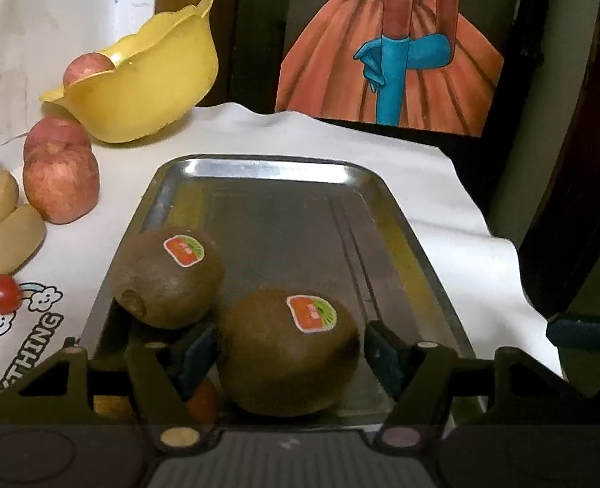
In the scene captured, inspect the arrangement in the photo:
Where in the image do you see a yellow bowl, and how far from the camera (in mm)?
(140, 87), 310 mm

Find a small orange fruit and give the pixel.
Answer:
(203, 399)

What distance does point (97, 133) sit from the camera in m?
0.35

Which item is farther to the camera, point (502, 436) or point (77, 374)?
point (77, 374)

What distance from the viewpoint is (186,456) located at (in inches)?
2.11

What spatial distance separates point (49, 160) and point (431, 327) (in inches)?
11.21

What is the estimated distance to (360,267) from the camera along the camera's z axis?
0.26 meters

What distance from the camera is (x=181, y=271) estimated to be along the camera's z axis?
0.575 feet

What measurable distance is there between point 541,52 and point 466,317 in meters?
1.01

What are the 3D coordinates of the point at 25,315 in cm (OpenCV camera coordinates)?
(-16.2, 4.4, 17.7)

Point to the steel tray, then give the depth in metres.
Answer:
(257,161), 0.349 metres

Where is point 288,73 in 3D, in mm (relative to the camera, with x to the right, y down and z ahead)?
(-24, -368, 758)

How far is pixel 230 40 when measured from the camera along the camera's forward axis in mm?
675

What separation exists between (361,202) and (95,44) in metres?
0.43

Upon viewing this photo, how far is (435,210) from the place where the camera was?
1.186 ft

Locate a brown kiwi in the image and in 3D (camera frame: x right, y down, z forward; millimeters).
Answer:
(287,351), at (-4, 38, 129)

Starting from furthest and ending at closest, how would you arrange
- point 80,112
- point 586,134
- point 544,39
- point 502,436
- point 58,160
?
1. point 544,39
2. point 586,134
3. point 80,112
4. point 58,160
5. point 502,436

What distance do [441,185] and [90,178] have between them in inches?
14.21

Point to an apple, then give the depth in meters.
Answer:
(86,68), 0.334 meters

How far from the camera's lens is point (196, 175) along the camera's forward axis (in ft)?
1.11

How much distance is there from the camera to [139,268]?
17.2 centimetres

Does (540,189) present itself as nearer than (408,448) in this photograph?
No
